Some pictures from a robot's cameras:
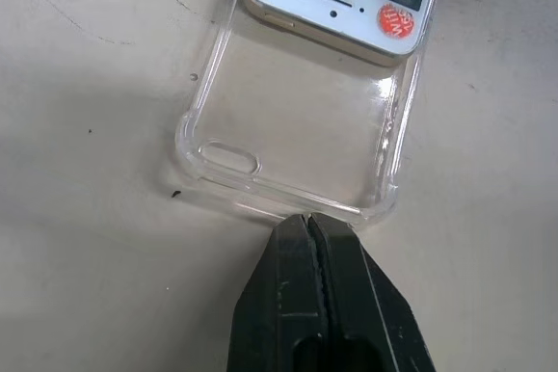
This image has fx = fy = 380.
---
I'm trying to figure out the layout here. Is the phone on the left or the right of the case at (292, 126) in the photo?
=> right
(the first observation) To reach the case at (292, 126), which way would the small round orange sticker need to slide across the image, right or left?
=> left
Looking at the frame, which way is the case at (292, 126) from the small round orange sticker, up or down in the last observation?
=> down
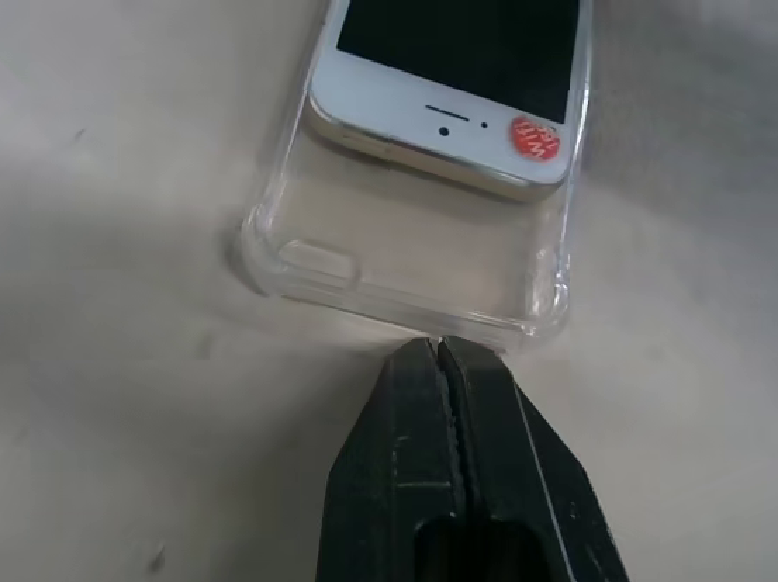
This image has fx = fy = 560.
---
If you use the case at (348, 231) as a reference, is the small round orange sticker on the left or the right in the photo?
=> right
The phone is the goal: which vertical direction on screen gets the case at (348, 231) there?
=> up
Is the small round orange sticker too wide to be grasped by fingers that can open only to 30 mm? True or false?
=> false
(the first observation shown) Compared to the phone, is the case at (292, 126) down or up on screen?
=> down
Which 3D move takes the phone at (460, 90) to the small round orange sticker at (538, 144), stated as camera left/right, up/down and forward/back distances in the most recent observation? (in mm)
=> right 16, down 10, forward 1
